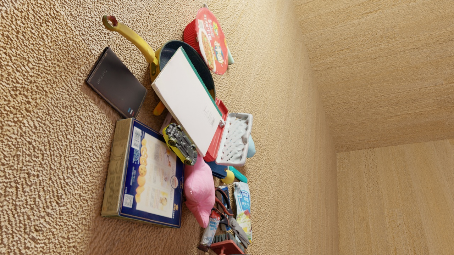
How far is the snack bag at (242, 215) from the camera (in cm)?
102.7
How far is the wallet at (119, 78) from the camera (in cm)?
62.6
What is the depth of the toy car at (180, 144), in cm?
68.4
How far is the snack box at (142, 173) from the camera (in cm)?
64.2
